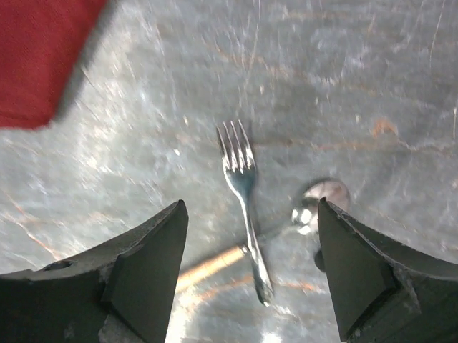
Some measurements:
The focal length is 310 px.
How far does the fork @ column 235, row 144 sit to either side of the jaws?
1.3 centimeters to the left or so.
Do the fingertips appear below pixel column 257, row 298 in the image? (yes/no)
No.
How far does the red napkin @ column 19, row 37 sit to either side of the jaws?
13.8 centimeters to the left or so.
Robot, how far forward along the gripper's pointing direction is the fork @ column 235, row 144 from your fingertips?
7.7 centimeters along the approach axis.
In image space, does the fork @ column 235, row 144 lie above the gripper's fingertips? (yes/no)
Yes.
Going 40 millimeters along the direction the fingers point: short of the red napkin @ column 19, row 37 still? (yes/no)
Yes.
